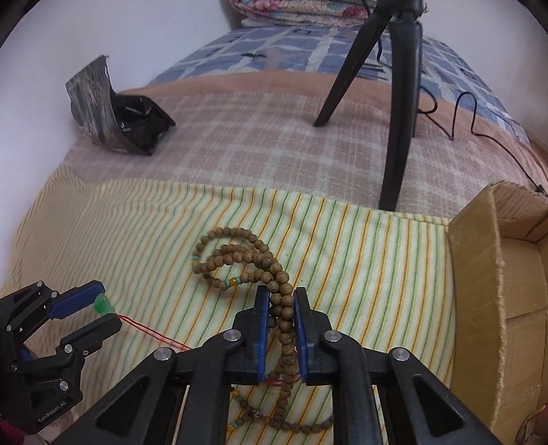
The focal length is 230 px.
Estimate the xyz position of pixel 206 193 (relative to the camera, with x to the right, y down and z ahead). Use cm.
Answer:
(-6.1, -2.6, 19.5)

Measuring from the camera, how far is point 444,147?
198mm

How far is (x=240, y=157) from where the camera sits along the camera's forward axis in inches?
8.48

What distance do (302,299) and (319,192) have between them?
103 millimetres

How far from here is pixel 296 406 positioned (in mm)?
104

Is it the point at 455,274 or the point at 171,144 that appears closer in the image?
the point at 455,274

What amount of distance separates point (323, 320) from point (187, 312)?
103 mm

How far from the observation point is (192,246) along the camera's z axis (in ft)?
0.56

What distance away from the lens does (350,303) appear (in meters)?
0.13

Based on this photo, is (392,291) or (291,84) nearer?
(392,291)

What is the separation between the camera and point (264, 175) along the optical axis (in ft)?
0.66

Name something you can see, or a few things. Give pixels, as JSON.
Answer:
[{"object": "wooden bead necklace", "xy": [236, 257]}, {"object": "cardboard box", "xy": [494, 272]}]

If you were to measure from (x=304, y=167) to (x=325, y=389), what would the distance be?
0.18m

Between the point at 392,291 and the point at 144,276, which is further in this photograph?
the point at 144,276

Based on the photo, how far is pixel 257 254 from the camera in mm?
132

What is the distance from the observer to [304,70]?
1.134ft

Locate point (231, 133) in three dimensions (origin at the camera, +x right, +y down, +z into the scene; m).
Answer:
(-0.048, -0.102, 0.239)

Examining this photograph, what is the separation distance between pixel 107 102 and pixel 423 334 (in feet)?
1.23
